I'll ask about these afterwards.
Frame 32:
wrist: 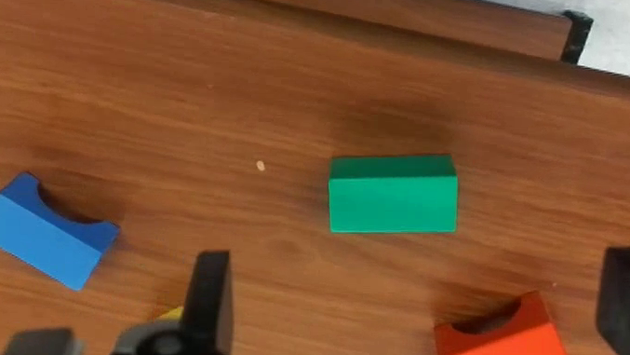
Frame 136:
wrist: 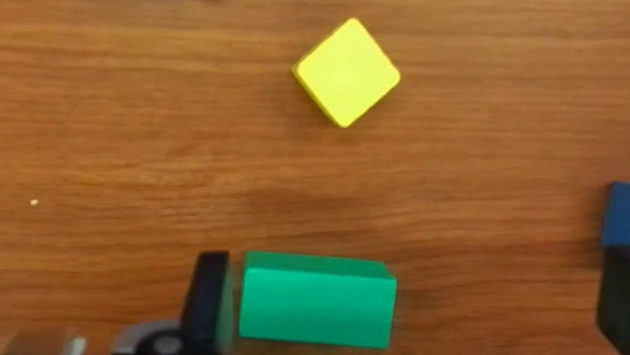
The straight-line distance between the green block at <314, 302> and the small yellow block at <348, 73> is 84 millimetres.
